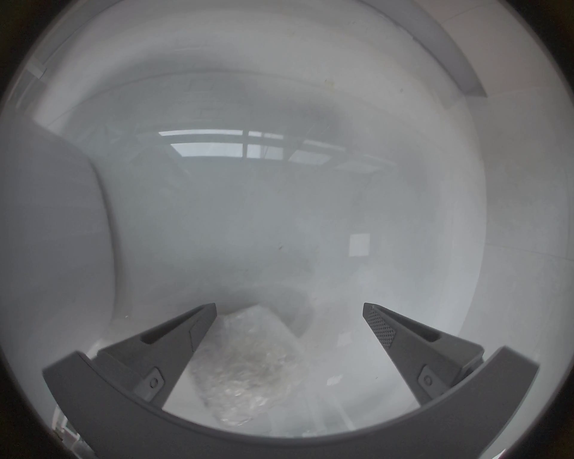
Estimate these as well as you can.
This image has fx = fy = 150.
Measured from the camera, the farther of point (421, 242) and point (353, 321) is point (421, 242).
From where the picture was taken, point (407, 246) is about 17.0 centimeters away.
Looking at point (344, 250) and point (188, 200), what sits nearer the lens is point (188, 200).
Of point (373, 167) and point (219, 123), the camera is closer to point (219, 123).
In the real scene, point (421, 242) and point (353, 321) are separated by 14.7 centimeters, point to point.
